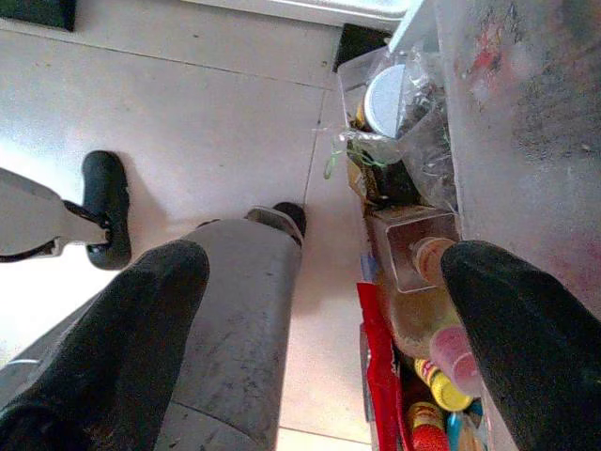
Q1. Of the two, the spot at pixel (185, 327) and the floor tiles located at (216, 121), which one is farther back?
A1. floor tiles located at (216, 121)

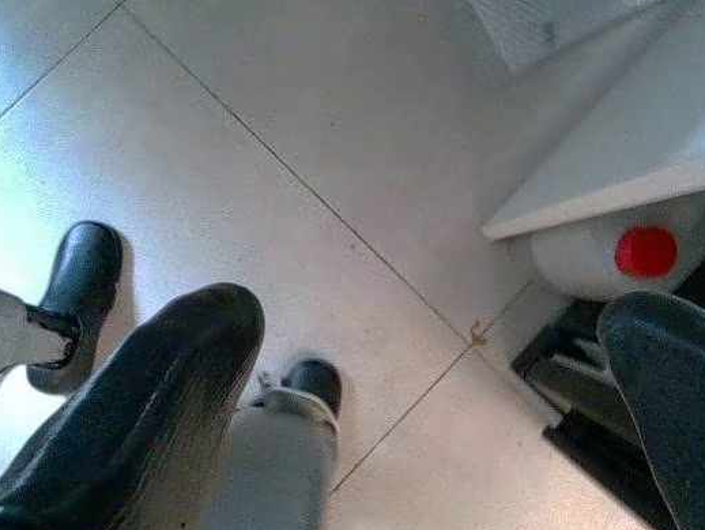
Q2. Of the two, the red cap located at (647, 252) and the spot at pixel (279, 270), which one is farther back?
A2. spot at pixel (279, 270)

